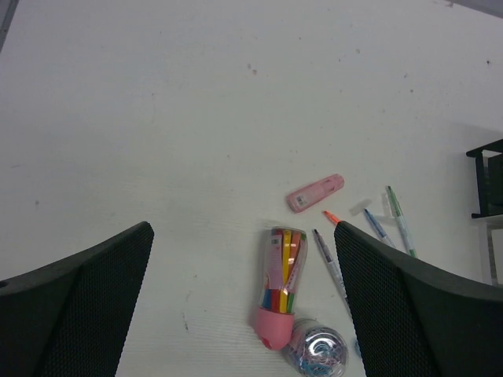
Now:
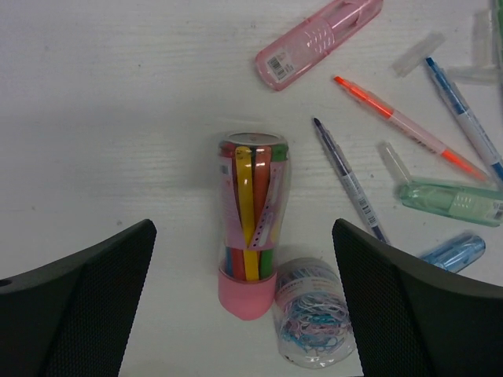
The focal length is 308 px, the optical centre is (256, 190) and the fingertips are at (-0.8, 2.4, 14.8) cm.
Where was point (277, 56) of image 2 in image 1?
[300, 196]
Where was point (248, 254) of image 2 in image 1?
[283, 293]
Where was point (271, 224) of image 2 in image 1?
[297, 276]
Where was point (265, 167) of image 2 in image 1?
[297, 241]
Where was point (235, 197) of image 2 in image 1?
[281, 255]
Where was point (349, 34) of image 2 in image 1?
[330, 193]
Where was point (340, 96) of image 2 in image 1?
[326, 220]
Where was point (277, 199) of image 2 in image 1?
[301, 261]
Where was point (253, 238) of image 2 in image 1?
[287, 282]
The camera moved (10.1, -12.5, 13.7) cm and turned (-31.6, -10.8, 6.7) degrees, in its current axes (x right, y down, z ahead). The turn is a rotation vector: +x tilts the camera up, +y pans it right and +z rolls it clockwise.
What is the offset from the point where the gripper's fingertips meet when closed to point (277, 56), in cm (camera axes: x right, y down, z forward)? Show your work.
Match in image 1: (300, 196)
Lens distortion: small
Corrected for the turn = (300, 196) rotated by (31.6, 10.8, -6.7) degrees = (365, -7)
Disparity in x = 365 - 277 = 88 px
Pixels from centre = 365 - 256 = 109 px
Depth = (focal length * move right - pixels from centre * move ahead) / disparity = (308 * 10.1 - 109 * 13.7) / 88 = (3110.8 - 1493.3) / 88 = 1617.5 / 88 = 18.4 cm
Right of the camera = (x - centre x) * depth / focal length = (277 - 256) * 18.4 / 308 = 1.3 cm
Down from the camera = (y - centre y) * depth / focal length = (56 - 190) * 18.4 / 308 = -8.0 cm
From the fingertips = (right, down, depth) - fingertips = (1.3, -8.0, 18.4) - (-0.8, 2.4, 14.8) = (2.1, -10.4, 3.6) cm
Between the fingers? no
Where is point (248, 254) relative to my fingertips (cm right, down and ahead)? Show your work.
Match in image 1: (283, 293)
Lens distortion: small
Corrected for the turn = (283, 293) rotated by (31.6, 10.8, -6.7) degrees = (345, 111)
Disparity in y = 111 - 254 = -143 px
Pixels from centre = 111 - 190 = -79 px
Depth = (focal length * move down - pixels from centre * move ahead) / disparity = (308 * (-12.5) - (-79) * 13.7) / (-143) = (-3850 - (-1082.3)) / (-143) = -2767.7 / (-143) = 19.4 cm
Right of the camera = (x - centre x) * depth / focal length = (248 - 256) * 19.4 / 308 = -0.5 cm
Down from the camera = (y - centre y) * depth / focal length = (254 - 190) * 19.4 / 308 = 4.0 cm
From the fingertips = (right, down, depth) - fingertips = (-0.5, 4.0, 19.4) - (-0.8, 2.4, 14.8) = (0.3, 1.6, 4.6) cm
Between the fingers? no
